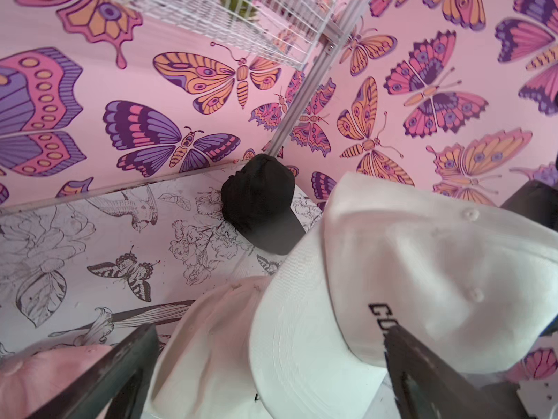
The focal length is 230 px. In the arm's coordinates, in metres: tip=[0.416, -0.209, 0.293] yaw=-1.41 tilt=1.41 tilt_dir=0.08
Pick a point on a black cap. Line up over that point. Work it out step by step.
Black cap: pixel (261, 203)
Spot straight below the gripper: below the picture
Offset right in the picture ≈ 0.069 m
Offset up in the picture ≈ 0.352 m
Picture right, in the arm's axes = (cos(yaw), sin(yaw)) = (cos(-1.41), sin(-1.41)) = (0.160, -0.987)
Picture up, in the arm's axes = (-sin(yaw), cos(yaw)) = (0.987, 0.160)
Move = offset right × picture right + offset up × picture up = 0.069 × (0.160, -0.987) + 0.352 × (0.987, 0.160) = (0.358, -0.012) m
Target = tip + move = (0.416, -0.209) + (0.358, -0.012) = (0.774, -0.221) m
Distance to move = √(0.358² + (-0.012)²) = 0.358 m
Lined up to begin with (within 0.02 m)? 0.358 ≥ 0.02, so no
